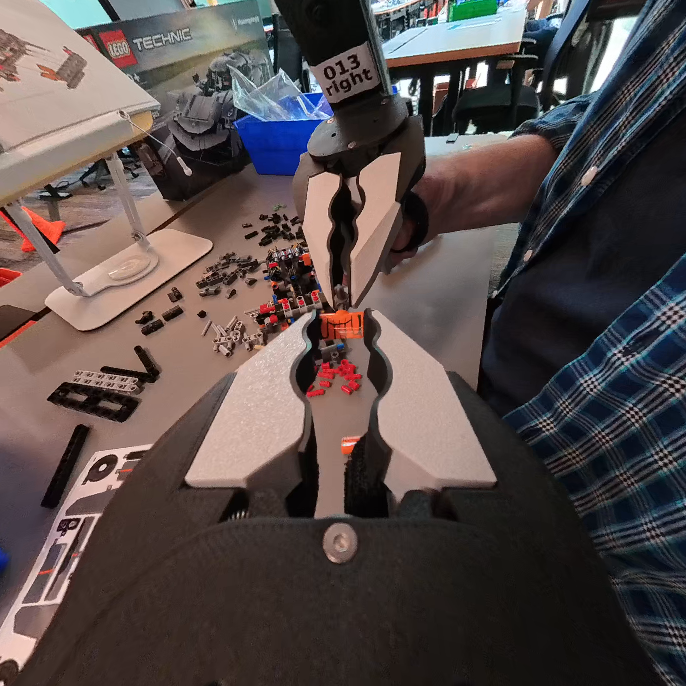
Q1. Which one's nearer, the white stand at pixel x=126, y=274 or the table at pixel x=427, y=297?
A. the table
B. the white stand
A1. A

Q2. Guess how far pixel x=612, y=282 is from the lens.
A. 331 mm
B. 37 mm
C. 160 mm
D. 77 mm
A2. C

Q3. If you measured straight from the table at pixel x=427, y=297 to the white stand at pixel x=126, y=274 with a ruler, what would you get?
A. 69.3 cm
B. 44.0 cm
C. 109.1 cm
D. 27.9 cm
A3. B

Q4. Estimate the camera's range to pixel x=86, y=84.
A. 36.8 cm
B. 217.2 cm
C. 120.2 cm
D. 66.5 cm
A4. A

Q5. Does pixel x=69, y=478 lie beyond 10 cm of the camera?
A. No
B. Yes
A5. B

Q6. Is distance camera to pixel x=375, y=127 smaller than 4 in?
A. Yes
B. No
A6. B

